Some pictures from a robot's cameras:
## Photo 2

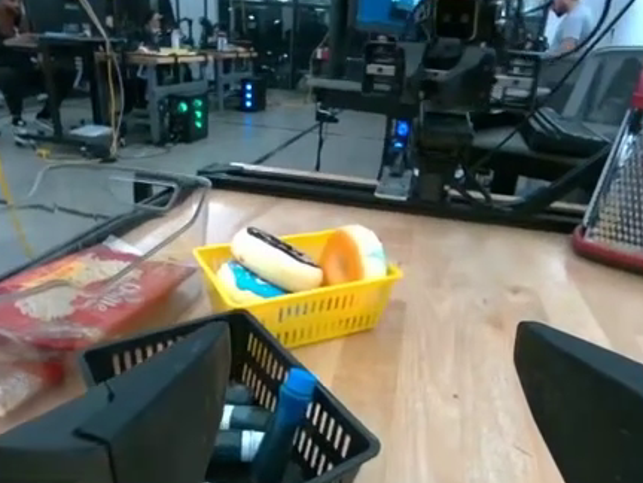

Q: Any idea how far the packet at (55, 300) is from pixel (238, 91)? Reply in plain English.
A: 521.2 centimetres or so.
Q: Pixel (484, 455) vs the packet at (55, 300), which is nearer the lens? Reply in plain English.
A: Should be pixel (484, 455).
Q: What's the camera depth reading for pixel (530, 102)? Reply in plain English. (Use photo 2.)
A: It's roughly 47.7 centimetres from the lens.
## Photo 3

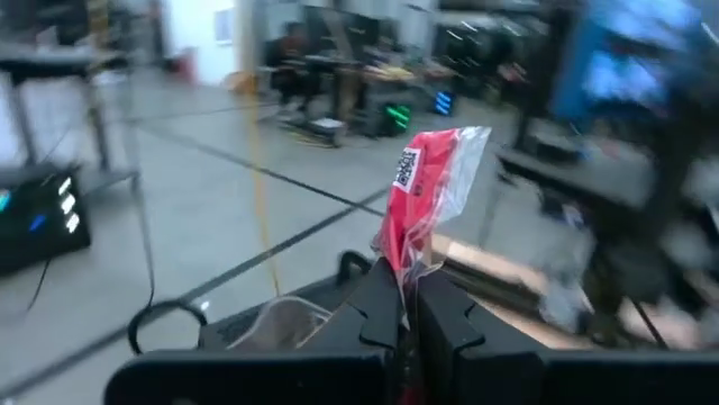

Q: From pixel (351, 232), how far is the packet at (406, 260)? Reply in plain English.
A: Roughly 240.6 centimetres in a straight line.
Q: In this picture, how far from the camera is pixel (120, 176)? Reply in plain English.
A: 268.1 centimetres from the camera.
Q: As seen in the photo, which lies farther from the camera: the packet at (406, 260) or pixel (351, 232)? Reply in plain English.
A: Pixel (351, 232) is farther.
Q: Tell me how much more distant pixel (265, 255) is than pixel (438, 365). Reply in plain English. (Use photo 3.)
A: My estimate is 208.3 centimetres.
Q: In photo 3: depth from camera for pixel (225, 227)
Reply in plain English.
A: Pixel (225, 227) sits about 240.6 centimetres away.
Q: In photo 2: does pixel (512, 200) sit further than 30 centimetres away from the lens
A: yes
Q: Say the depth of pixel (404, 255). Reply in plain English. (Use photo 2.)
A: I'd estimate 58.1 centimetres.
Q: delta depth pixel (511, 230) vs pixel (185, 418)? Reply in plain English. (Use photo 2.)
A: By about 61.1 centimetres.
